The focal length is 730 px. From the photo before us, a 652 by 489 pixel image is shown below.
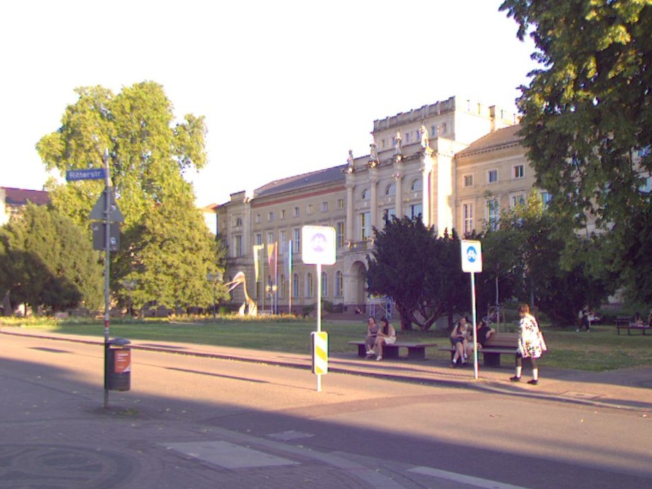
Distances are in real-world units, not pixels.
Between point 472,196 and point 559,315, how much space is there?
111ft

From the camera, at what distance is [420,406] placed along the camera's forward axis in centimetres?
1108

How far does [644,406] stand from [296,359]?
1086 cm

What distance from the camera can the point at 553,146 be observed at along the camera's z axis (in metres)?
22.8

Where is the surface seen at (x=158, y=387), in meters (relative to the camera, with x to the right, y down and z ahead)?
(-3.27, 2.70, 14.08)

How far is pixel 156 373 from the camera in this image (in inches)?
658

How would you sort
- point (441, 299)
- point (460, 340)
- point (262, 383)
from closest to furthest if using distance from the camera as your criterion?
point (262, 383)
point (460, 340)
point (441, 299)

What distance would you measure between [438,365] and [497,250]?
405 inches

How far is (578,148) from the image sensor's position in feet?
72.1

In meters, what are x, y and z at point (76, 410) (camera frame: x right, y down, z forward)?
(-3.57, 2.29, 10.28)

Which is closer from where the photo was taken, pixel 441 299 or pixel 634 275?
pixel 634 275

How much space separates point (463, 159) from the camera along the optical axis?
80020mm

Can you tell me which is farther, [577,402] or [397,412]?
[577,402]

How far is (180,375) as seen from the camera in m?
16.3

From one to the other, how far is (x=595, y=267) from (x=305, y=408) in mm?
14470

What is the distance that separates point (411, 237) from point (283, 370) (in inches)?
574

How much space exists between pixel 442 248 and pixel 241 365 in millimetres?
13633

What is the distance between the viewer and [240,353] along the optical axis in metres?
23.3

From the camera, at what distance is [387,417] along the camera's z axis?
9.96m

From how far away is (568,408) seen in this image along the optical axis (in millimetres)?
11170

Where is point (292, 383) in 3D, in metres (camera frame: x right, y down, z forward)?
(-0.65, 2.67, 14.32)

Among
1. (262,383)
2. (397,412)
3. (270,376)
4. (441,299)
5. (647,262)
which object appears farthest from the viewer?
(441,299)

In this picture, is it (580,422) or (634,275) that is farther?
(634,275)
